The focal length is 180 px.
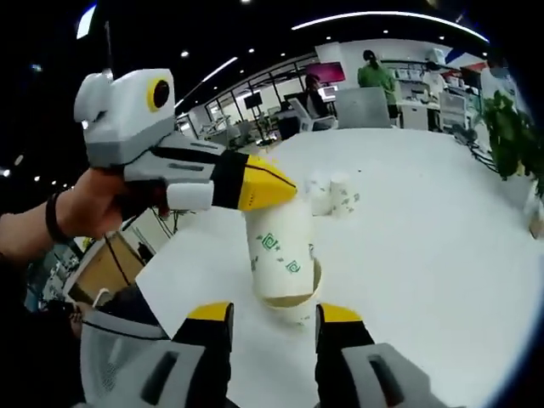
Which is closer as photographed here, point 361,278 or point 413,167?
point 361,278

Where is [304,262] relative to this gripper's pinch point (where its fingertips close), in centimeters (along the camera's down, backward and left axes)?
(-1.6, -2.1, -1.5)

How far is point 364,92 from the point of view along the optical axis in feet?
3.398

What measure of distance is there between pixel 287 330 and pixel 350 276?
123 millimetres

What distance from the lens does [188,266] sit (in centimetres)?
38.6

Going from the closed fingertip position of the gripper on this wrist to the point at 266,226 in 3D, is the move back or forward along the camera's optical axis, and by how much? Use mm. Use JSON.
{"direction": "forward", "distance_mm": 21}

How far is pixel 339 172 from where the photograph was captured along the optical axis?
0.333 metres

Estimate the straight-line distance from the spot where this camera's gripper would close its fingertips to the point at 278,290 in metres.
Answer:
0.019

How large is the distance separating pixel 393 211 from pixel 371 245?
0.109 meters

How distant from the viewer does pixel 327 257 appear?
0.288 metres

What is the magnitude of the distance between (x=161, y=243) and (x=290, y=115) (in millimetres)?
3616

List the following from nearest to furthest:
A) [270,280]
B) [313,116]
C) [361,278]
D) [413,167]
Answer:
[270,280]
[361,278]
[413,167]
[313,116]

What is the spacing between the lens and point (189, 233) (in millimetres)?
512

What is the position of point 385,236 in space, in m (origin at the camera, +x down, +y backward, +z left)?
(0.036, -0.275, -0.201)

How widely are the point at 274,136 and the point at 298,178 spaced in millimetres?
4328

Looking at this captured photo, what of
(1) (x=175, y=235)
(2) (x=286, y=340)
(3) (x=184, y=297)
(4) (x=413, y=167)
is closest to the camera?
(2) (x=286, y=340)

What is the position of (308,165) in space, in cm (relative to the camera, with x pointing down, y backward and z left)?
(-18.7, -62.0, -12.8)

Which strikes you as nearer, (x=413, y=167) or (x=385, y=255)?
(x=385, y=255)

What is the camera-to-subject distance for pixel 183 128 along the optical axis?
5.235 m

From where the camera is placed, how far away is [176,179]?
0.099 meters

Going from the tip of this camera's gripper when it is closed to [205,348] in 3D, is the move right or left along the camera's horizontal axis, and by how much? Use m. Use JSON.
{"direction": "left", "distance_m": 0.039}

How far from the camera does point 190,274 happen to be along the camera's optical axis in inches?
14.28

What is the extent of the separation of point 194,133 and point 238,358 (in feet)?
21.996

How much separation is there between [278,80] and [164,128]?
5.530m

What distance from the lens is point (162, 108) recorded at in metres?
0.100

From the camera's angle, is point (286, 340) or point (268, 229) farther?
point (286, 340)

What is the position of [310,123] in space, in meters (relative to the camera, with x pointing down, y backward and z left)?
(-1.110, -1.888, -0.440)
